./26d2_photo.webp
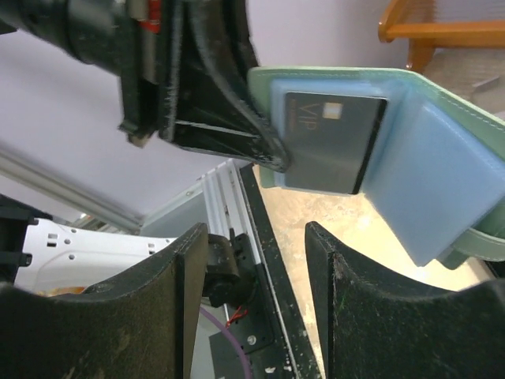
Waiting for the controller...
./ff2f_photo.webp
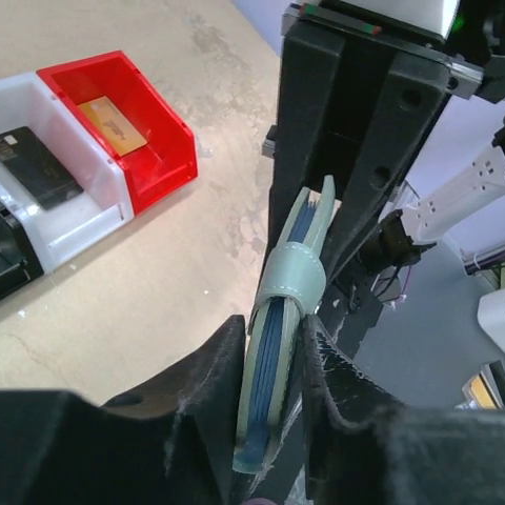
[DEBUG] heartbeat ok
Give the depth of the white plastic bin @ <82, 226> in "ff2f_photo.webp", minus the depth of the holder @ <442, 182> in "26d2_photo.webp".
0.296 m

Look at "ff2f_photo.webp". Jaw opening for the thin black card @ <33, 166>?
About 0.051 m

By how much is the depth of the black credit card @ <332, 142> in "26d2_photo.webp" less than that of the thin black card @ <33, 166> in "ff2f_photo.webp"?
0.290 m

